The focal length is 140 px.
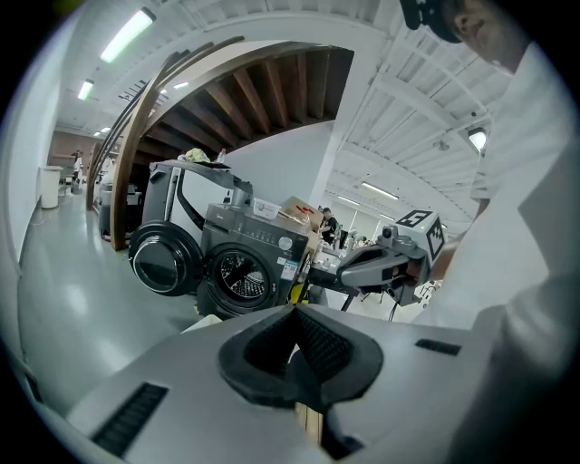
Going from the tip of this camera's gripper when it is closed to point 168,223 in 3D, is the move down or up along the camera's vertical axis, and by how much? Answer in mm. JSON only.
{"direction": "up", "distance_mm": 107}

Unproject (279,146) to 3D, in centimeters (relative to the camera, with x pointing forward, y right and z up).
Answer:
(191.0, -18.0, 135.3)

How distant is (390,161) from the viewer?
2349 mm

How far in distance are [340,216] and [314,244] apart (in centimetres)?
429.4

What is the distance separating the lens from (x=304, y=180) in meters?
2.007

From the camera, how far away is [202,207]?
0.878 meters

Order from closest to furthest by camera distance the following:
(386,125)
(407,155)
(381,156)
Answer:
1. (386,125)
2. (407,155)
3. (381,156)

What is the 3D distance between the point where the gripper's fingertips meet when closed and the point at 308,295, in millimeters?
1647

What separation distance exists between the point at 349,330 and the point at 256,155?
92.87 inches

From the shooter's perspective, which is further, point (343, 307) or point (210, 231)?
point (343, 307)

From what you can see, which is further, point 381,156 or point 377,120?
point 381,156

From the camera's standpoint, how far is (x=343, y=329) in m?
0.063

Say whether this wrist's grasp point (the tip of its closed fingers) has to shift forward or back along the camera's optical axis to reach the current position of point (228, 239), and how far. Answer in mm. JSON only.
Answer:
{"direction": "forward", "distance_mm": 590}

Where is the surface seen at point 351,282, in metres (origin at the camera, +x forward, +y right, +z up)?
(0.178, 0.085, -0.069)

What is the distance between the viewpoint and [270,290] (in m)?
0.728

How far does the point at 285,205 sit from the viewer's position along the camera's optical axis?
209.1 cm

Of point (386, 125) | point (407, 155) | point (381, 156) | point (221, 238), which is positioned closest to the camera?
point (221, 238)

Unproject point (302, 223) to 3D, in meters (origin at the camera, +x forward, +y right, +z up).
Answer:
(1.413, 0.115, 0.103)

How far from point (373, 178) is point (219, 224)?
401.8 cm

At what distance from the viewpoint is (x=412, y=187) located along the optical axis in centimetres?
268.7

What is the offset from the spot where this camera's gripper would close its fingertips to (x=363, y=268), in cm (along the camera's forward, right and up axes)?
(6.4, 9.3, 0.4)

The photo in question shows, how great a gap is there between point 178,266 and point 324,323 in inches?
32.54

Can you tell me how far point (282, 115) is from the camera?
1.478 m

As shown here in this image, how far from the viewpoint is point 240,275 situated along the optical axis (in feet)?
3.761

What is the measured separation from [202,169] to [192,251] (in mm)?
596

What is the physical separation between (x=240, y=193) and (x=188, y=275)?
1.190m
